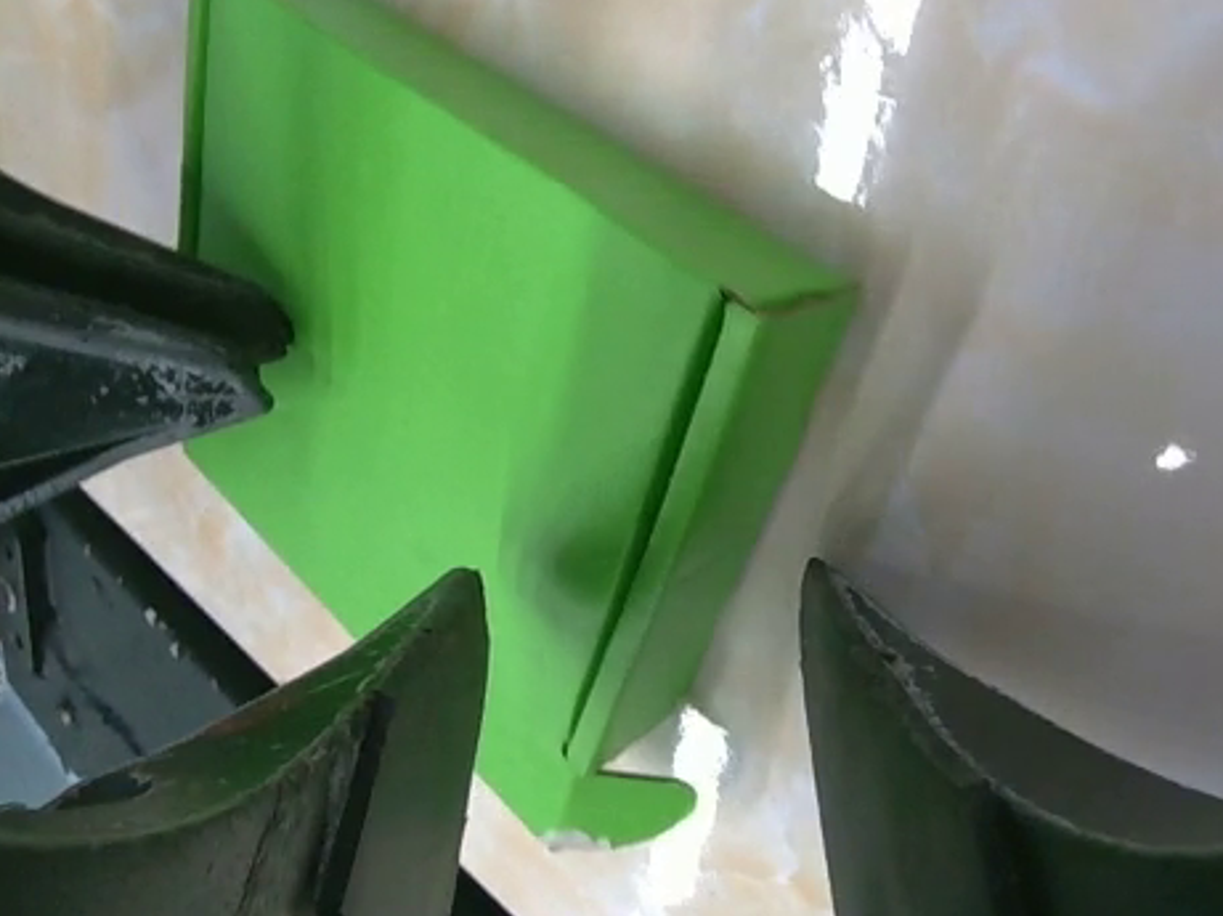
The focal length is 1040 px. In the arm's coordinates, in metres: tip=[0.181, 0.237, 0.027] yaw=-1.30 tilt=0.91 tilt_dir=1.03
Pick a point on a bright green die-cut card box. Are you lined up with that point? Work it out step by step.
Bright green die-cut card box: pixel (550, 378)
Where the gripper would land if lowered vertically: (645, 587)
Offset right in the picture ≈ -0.010 m
Offset up in the picture ≈ 0.031 m
Picture right, in the arm's axes = (cos(yaw), sin(yaw)) = (cos(-1.30), sin(-1.30)) = (0.267, -0.964)
Picture up, in the arm's axes = (-sin(yaw), cos(yaw)) = (0.964, 0.267)
Move = offset right × picture right + offset up × picture up = -0.010 × (0.267, -0.964) + 0.031 × (0.964, 0.267) = (0.027, 0.018) m
Target = tip + move = (0.181, 0.237) + (0.027, 0.018) = (0.208, 0.255) m
Distance to move = √(0.027² + 0.018²) = 0.032 m
Lined up (within 0.02 m)? 0.032 ≥ 0.02, so no
